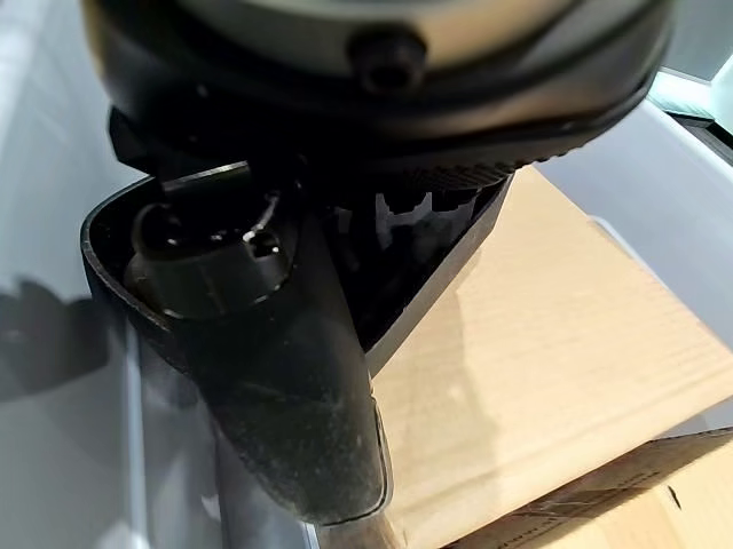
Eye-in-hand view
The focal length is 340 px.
Q1. Say which is nearer to the lens: the spot at pixel (307, 431) or the spot at pixel (465, 368). Answer in a sentence.
A1. Of the spot at pixel (465, 368) and the spot at pixel (307, 431), the one nearer the lens is the spot at pixel (307, 431).

Q2. What's the spatial distance between the spot at pixel (307, 431) and the spot at pixel (585, 315) (mm)? Answer in a sentence.
A2. Going straight from the spot at pixel (307, 431) to the spot at pixel (585, 315) covers 173 millimeters.

Q3. Which of the two, the spot at pixel (322, 452) or the spot at pixel (585, 315), is further from the camera? Answer in a sentence.
A3. Of the pair the spot at pixel (322, 452) and the spot at pixel (585, 315), the one farther out is the spot at pixel (585, 315).

Q4. The spot at pixel (700, 321) or the spot at pixel (241, 271): which one is nearer the camera? Answer in a sentence.
A4. When the spot at pixel (700, 321) and the spot at pixel (241, 271) are compared by distance to the camera, the closer is the spot at pixel (241, 271).

